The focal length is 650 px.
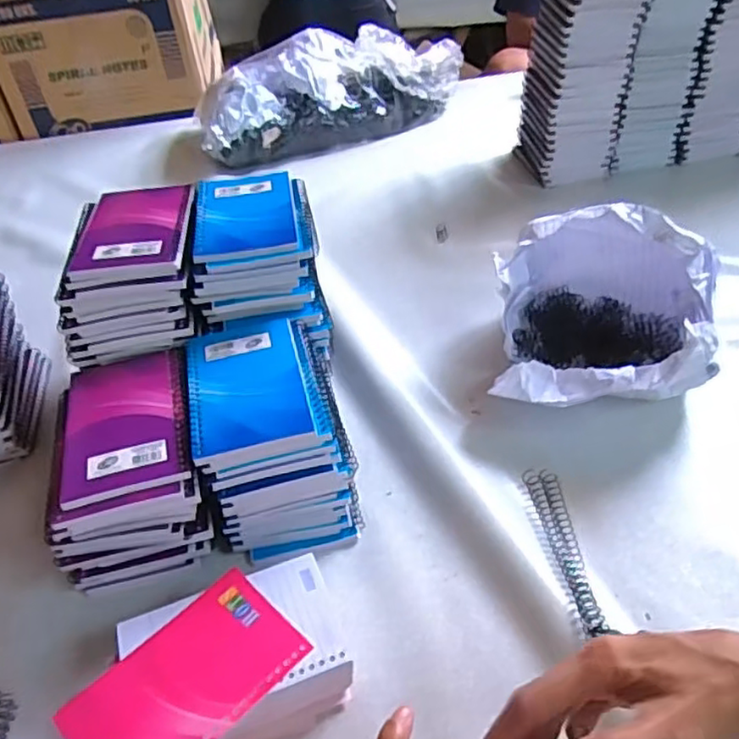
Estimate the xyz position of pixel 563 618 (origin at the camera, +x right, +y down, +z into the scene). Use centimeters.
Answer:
(12.6, 16.1, 41.9)

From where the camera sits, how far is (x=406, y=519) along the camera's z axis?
19.78 inches

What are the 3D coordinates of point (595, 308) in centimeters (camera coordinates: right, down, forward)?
(22.8, -6.2, 65.0)

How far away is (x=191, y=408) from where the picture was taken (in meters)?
0.451

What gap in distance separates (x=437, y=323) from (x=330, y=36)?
0.651m

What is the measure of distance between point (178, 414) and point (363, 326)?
26.6cm

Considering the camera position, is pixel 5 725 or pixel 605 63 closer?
pixel 5 725

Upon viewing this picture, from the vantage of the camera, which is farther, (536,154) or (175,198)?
(536,154)

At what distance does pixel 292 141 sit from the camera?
3.305 feet

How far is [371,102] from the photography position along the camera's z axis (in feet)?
3.391

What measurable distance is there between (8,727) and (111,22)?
1091mm

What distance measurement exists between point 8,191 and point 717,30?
1.027 metres

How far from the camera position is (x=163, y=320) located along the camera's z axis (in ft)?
1.699

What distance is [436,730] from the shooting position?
1.241 ft

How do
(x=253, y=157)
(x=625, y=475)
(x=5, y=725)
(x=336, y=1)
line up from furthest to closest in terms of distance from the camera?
1. (x=336, y=1)
2. (x=253, y=157)
3. (x=625, y=475)
4. (x=5, y=725)

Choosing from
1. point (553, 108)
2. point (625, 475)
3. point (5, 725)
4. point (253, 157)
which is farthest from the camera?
point (253, 157)

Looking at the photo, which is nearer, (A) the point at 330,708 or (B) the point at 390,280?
(A) the point at 330,708

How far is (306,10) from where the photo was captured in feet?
7.564

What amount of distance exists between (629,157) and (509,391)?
0.531 m

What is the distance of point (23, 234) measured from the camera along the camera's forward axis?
913 millimetres

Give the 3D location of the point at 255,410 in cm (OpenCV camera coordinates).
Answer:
(-7.9, 2.8, 44.5)

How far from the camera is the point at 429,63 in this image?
107.1 cm

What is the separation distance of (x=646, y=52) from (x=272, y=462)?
72.2cm
